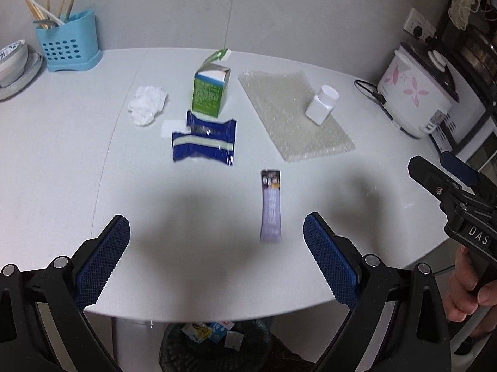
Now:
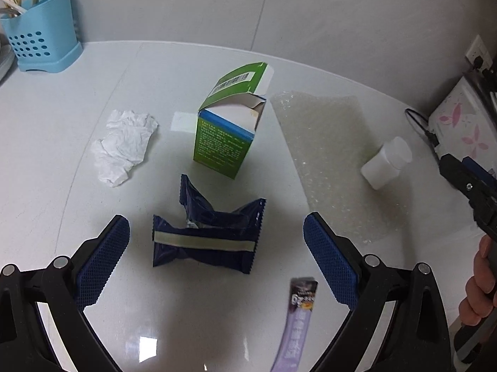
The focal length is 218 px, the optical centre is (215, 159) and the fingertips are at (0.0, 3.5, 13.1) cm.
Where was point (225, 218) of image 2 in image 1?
[214, 127]
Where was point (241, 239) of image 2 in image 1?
[224, 140]
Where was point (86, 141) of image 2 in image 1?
[119, 111]
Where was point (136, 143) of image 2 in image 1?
[157, 100]
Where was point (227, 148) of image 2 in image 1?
[211, 94]
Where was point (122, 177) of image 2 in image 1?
[150, 119]
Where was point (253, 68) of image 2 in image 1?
[221, 51]
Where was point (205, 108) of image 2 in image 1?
[198, 73]
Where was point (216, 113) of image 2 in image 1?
[204, 74]
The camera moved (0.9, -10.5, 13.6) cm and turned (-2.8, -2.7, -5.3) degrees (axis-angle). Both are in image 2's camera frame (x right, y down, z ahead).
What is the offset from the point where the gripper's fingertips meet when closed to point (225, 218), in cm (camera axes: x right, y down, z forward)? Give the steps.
In image 1: (214, 127)
Lens distortion: small
With the camera's turn undone = (214, 127) rotated by (2.8, 2.7, 5.3) degrees = (228, 117)
Shift in y = 117 − 218 = -101 px
Pixels from centre = 117 − 159 = -42 px
Depth = (focal length × move down − pixels from centre × move ahead) / shift = (218 × (-10.5) − (-42) × 13.6) / (-101) = (-2289 − (-571.2)) / (-101) = -1717.8 / (-101) = 17.0 cm
Right of the camera = (x − centre x) × depth / focal length = (225 − 215) × 17.0 / 218 = 0.8 cm
Down from the camera = (y − centre y) × depth / focal length = (218 − 159) × 17.0 / 218 = 4.6 cm
Offset = (right, down, depth) − fingertips = (0.8, 4.6, 17.0) − (0.0, 3.5, 13.1) = (0.8, 1.1, 3.9) cm
If I closed now, would that point be between the fingertips? no
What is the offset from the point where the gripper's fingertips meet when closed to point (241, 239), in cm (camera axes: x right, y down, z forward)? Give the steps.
In image 1: (224, 140)
Lens distortion: small
With the camera's turn undone = (224, 140) rotated by (2.8, 2.7, 5.3) degrees = (237, 131)
Shift in y = 131 − 239 = -108 px
Pixels from centre = 131 − 159 = -28 px
Depth = (focal length × move down − pixels from centre × move ahead) / shift = (218 × (-10.5) − (-28) × 13.6) / (-108) = (-2289 − (-380.8)) / (-108) = -1908.2 / (-108) = 17.7 cm
Right of the camera ≈ 2.3 cm
Down from the camera ≈ 7.0 cm
Offset = (right, down, depth) − fingertips = (2.3, 7.0, 17.7) − (0.0, 3.5, 13.1) = (2.3, 3.5, 4.6) cm
If I closed now, would that point be between the fingertips? no
